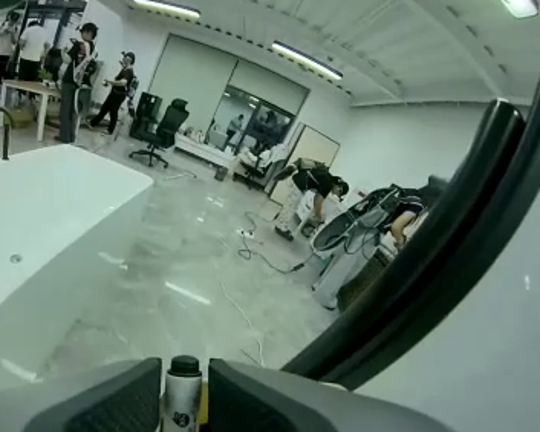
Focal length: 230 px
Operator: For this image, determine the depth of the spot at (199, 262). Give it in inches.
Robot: 74.5 inches.
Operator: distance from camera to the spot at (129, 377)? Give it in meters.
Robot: 0.064 meters.
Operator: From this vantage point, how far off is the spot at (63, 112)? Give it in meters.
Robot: 2.391 meters.
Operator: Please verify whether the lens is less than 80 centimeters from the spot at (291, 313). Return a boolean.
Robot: False
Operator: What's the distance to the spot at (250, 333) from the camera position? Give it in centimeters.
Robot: 150.8 centimeters.
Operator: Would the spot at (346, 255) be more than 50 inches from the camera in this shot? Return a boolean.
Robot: True
